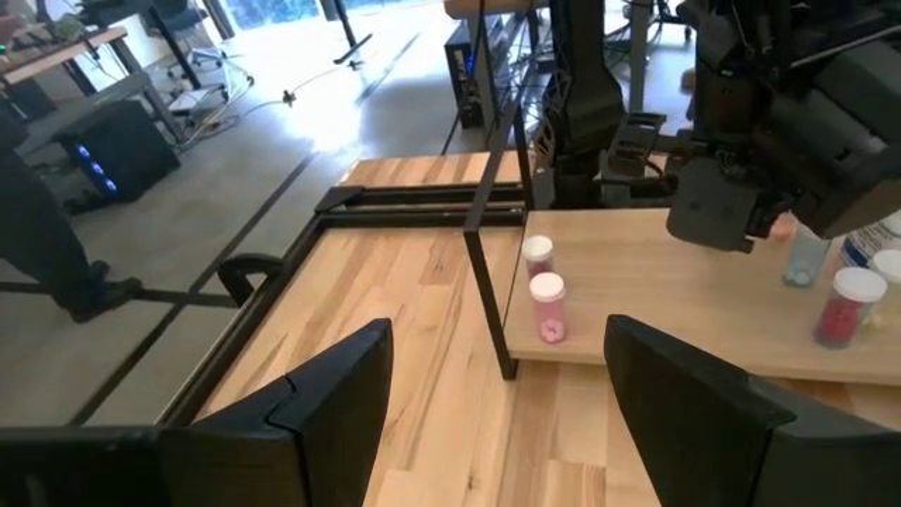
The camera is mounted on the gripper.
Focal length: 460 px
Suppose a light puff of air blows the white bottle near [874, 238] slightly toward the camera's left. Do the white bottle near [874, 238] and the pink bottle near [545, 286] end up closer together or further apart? Closer together.
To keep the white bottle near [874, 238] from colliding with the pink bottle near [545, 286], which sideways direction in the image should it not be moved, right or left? Left.
